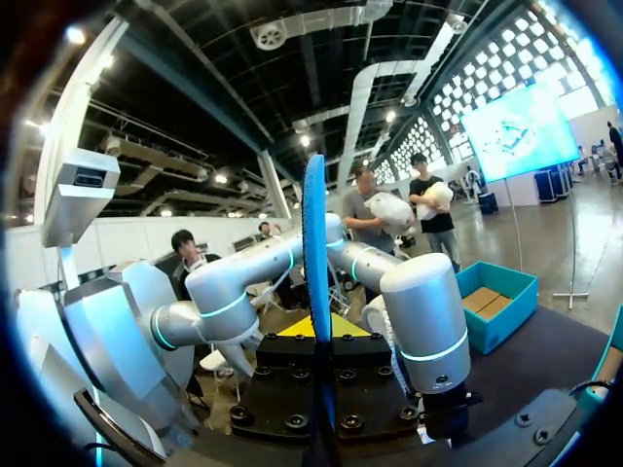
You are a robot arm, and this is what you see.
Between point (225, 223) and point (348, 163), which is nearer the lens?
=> point (225, 223)
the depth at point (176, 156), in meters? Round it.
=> 3.5
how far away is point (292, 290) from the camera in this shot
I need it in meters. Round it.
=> 3.7
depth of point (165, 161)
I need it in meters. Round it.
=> 3.3
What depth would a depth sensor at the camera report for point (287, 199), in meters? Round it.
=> 6.8
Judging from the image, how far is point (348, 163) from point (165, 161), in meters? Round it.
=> 5.6
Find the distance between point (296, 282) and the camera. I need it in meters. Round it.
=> 3.5
